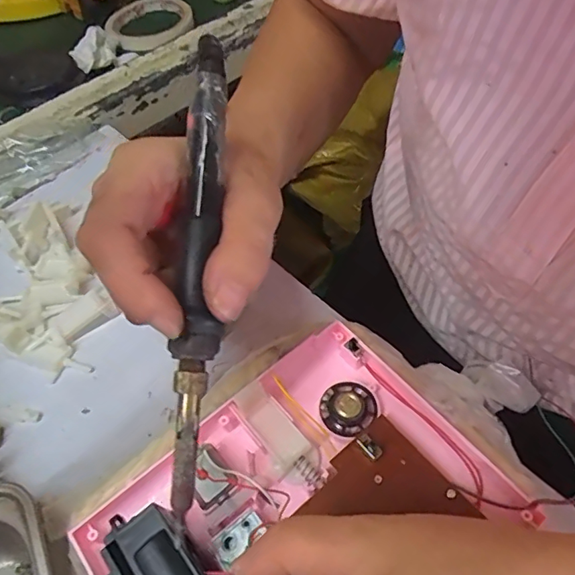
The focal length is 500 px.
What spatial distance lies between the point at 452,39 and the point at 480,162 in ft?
0.18

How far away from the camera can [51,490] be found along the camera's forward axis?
10.62 inches

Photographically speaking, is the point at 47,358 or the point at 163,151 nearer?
the point at 163,151

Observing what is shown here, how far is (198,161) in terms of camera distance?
0.653ft

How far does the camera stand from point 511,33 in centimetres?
19.9

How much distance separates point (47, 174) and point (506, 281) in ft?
1.21

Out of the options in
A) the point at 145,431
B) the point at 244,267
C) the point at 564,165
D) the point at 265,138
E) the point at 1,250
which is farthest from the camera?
the point at 1,250

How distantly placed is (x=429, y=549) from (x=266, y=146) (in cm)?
19.4

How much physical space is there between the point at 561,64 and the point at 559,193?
0.173ft

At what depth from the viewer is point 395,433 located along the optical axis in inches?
9.44

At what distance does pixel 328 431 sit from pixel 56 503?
0.489ft

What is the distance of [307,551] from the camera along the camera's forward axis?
168 millimetres

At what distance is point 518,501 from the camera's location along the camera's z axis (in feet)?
0.72

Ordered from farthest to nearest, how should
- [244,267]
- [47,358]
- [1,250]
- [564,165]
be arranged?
[1,250] > [47,358] > [564,165] > [244,267]

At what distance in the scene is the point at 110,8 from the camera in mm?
566

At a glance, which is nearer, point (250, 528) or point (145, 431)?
point (250, 528)

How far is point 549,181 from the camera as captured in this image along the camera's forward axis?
222 millimetres

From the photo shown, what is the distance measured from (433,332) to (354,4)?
228mm

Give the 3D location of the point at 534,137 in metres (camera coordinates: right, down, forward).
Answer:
(0.109, -0.066, 0.222)

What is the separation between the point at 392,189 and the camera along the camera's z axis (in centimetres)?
36.1

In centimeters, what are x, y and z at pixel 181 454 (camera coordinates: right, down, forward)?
(-3.8, 6.1, 18.3)

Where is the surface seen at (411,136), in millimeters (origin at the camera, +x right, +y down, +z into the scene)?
(71, -87, 288)

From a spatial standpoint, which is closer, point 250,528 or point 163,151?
point 163,151
